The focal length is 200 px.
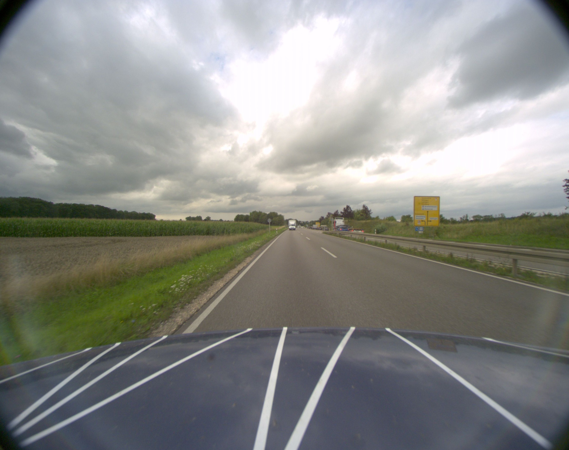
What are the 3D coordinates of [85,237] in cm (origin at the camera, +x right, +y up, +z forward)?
(-2123, -114, 2125)

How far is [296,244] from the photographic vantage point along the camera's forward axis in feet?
54.1

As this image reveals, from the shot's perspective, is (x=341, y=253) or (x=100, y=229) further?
(x=100, y=229)

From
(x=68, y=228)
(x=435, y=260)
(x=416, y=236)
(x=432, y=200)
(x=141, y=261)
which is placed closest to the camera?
(x=141, y=261)

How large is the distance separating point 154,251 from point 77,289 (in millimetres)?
6325

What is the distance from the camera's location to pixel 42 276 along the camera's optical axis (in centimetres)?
616

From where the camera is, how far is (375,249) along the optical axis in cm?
1281

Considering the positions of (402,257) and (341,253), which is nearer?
(402,257)

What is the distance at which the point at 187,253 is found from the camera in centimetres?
1090

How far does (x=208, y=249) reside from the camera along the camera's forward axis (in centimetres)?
1306

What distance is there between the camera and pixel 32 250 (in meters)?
11.5

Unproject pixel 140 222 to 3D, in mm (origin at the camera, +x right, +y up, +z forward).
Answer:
(-21584, 669, 29695)

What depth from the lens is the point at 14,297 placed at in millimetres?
4169

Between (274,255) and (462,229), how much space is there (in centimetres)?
3052

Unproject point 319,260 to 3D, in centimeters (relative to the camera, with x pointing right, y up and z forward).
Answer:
(156, -153, 927)

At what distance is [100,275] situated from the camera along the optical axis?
5.78 metres

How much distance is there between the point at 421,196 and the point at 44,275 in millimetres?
35147

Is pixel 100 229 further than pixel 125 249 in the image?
Yes

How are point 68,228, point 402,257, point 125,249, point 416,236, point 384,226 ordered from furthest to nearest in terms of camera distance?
point 384,226
point 416,236
point 68,228
point 125,249
point 402,257

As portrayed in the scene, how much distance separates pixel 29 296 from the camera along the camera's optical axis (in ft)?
14.4

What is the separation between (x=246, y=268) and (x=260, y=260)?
1.48m

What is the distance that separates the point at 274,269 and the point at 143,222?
28.6 meters

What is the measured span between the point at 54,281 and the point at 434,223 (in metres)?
35.6
